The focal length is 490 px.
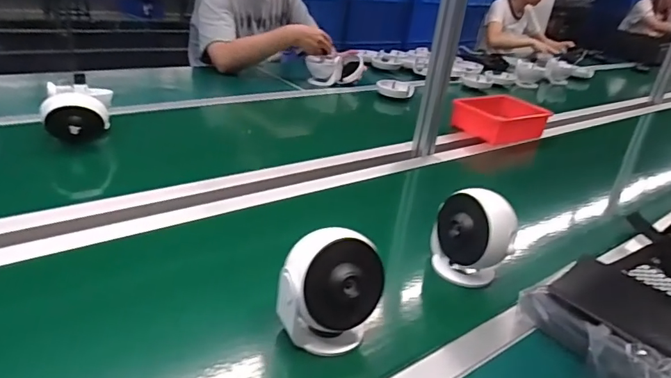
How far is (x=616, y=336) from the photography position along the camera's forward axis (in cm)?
54.9

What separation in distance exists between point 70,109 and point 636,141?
6.948 ft

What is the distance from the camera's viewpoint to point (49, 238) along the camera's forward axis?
2.444 feet

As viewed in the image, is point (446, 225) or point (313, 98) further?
point (313, 98)

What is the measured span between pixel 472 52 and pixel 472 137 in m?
1.192

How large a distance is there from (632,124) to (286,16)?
150.4cm

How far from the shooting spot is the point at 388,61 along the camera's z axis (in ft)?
6.321

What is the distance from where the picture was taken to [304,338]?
1.837 ft

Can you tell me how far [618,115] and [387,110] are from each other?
1.090m

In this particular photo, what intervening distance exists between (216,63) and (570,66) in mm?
1499

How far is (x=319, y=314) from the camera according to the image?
524 mm

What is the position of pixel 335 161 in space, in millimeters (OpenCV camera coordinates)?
(-1, -65, 1131)

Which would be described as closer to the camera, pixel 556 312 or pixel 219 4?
pixel 556 312

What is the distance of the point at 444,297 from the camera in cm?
80.3

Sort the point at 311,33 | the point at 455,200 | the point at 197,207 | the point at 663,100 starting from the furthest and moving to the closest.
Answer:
the point at 663,100
the point at 311,33
the point at 197,207
the point at 455,200

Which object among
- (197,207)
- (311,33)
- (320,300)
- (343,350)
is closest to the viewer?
(320,300)

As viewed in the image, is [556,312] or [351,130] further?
[351,130]

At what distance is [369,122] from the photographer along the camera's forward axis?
1.616m

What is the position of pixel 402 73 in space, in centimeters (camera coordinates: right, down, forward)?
(25.2, -43.4, 184.2)

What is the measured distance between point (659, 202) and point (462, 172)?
2.048 ft

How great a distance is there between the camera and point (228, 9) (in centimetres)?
166.5

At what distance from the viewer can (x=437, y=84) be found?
42.13 inches

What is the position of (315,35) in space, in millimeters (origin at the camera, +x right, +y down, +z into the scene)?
(-62, -486, 1548)
